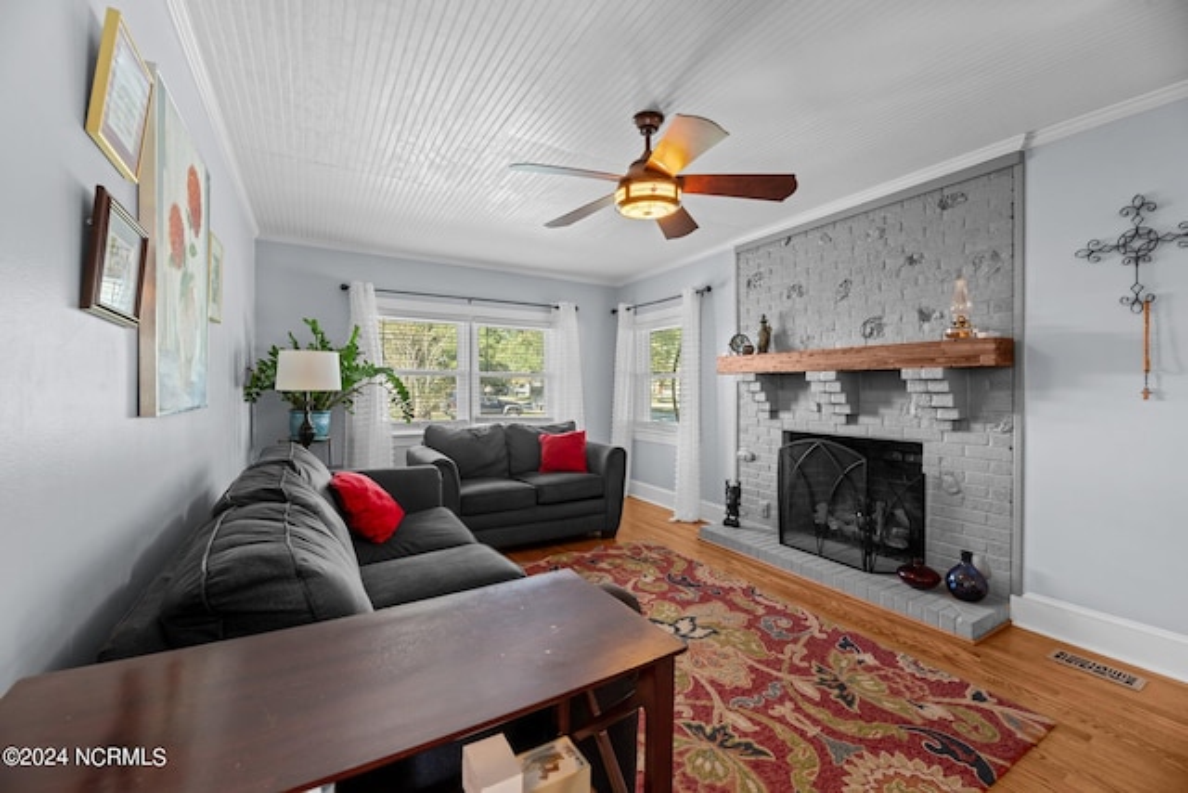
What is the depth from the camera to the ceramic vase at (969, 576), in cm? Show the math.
Edge pixels: (966, 550), (966, 602)
True span across the view ~ 28.0 cm
Apparent span = 602 - 550 = 52 px
Focal length ~ 510 px
Distance from the camera = focal length * true span / apparent span = 510 * 28.0 / 52 = 274.6 cm
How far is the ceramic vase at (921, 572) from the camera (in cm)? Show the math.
Edge pixels: (902, 563), (936, 588)
True span across the view ~ 24.1 cm
Apparent span = sqrt((936 - 902)**2 + (588 - 563)**2) = 42 px
Distance from the camera = focal length * true span / apparent span = 510 * 24.1 / 42 = 292.6 cm
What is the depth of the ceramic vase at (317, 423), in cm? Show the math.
Edge pixels: (289, 425), (330, 425)
True span across the view ~ 31.9 cm
Apparent span = 330 - 289 = 41 px
Distance from the camera = focal length * true span / apparent span = 510 * 31.9 / 41 = 396.8 cm
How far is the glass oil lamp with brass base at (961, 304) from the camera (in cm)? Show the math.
Edge pixels: (963, 276), (950, 339)
True span across the view ~ 35.2 cm
Apparent span = sqrt((963 - 950)**2 + (339 - 276)**2) = 64 px
Distance from the camera = focal length * true span / apparent span = 510 * 35.2 / 64 = 280.5 cm
